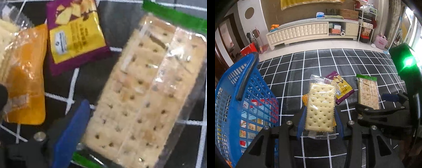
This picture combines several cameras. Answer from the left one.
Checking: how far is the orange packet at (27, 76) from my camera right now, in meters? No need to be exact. Estimated at 0.14 meters.
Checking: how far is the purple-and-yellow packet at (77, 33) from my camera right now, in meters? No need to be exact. Estimated at 0.13 meters.
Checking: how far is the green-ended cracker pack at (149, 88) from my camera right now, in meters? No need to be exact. Estimated at 0.10 meters.
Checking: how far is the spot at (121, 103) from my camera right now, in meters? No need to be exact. Estimated at 0.11 meters.
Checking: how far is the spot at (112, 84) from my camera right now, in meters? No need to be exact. Estimated at 0.11 meters.
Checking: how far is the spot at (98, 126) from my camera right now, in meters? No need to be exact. Estimated at 0.11 meters.
